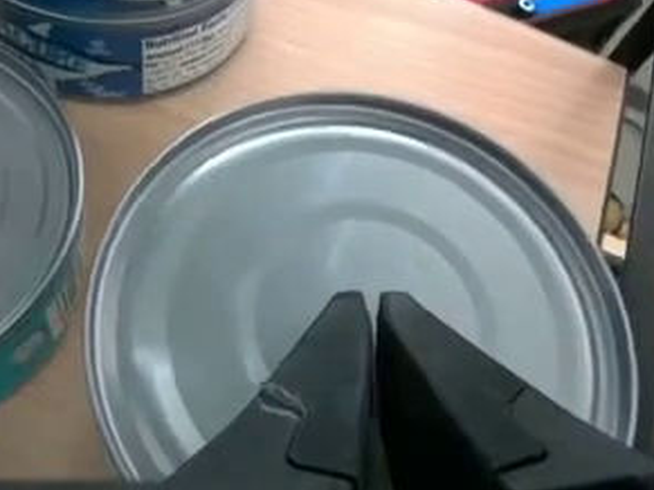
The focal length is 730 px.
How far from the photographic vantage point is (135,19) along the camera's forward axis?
0.165 meters

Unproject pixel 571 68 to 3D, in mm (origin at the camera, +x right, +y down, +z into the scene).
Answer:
(79, -57, 235)

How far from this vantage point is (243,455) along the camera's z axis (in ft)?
0.205

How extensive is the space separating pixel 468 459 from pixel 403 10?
191 millimetres

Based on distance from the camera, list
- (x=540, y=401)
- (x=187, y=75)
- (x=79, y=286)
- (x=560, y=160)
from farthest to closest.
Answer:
(x=560, y=160), (x=187, y=75), (x=79, y=286), (x=540, y=401)

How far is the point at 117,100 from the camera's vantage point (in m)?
0.193

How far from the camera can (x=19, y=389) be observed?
15.6 cm

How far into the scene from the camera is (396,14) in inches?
9.06

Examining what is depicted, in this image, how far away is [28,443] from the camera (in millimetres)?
153

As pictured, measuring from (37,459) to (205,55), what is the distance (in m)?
0.106

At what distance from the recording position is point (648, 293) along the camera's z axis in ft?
0.529

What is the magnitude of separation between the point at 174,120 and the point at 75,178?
54mm

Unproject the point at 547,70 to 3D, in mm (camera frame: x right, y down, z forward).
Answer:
(70, -56, 232)

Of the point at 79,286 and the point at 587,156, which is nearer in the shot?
the point at 79,286

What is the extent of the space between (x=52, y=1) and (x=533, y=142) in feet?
0.454

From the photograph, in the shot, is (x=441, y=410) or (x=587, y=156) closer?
(x=441, y=410)

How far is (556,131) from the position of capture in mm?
222
